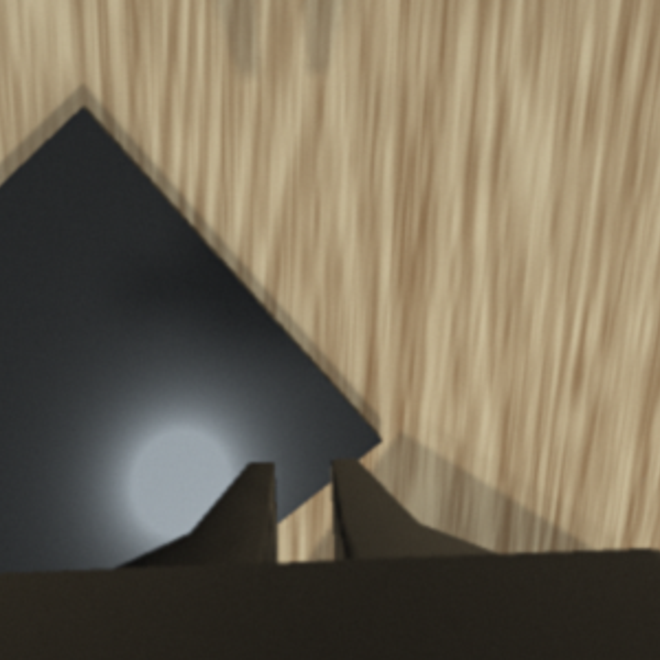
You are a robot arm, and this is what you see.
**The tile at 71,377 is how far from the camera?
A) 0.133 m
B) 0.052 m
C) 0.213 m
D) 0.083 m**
C

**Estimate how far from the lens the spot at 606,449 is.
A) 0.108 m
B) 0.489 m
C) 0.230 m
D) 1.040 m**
C

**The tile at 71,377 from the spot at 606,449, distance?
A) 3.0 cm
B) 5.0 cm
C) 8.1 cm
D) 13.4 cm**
D

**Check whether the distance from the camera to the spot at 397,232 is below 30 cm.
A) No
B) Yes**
B

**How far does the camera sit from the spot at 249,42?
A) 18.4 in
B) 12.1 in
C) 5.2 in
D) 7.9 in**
D

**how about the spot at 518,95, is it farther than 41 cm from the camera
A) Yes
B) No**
B

